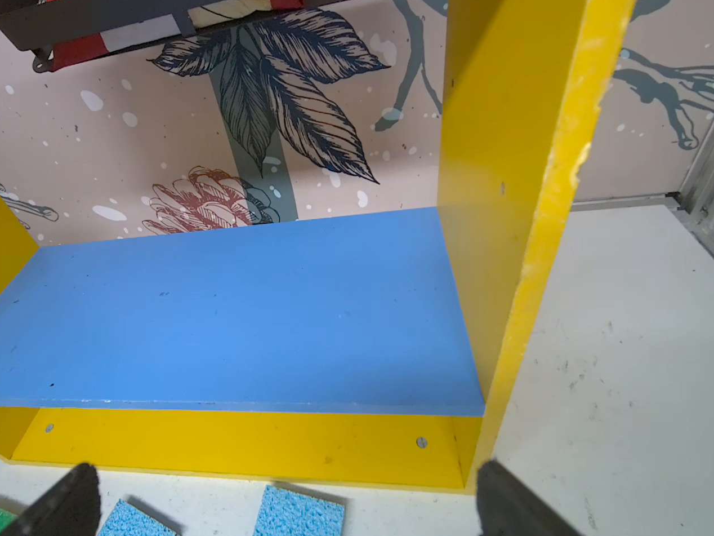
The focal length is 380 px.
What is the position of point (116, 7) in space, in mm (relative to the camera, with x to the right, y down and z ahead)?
(-218, -222, 307)

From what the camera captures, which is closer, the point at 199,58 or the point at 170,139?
the point at 199,58

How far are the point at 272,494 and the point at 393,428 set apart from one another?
0.128 metres

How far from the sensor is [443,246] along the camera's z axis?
0.358m

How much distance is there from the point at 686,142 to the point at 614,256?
0.625 feet

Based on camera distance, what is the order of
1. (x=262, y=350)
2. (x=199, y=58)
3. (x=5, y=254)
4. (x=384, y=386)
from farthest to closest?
(x=199, y=58), (x=5, y=254), (x=262, y=350), (x=384, y=386)

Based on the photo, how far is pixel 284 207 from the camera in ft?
2.139

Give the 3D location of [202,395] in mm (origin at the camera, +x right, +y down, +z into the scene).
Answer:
(-117, 90, 271)

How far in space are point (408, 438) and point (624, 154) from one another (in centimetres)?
48.6

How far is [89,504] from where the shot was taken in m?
0.080

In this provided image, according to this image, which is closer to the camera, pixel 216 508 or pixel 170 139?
pixel 216 508

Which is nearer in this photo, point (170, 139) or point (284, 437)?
point (284, 437)

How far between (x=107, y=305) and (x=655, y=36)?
2.195 ft

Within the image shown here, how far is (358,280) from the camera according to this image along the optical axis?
338 millimetres

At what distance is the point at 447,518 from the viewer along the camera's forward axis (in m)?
0.342

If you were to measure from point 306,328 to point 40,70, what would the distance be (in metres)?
0.387

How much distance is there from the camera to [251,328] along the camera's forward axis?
31.0cm

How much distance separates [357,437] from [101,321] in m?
0.270

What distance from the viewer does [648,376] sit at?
42.2 cm

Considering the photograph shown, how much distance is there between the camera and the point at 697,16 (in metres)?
0.491

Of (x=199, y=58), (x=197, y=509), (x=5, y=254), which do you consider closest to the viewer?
(x=197, y=509)

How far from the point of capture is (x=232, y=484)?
36.3cm

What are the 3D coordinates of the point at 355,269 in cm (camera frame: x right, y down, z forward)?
(-0.4, 0.1, 34.7)
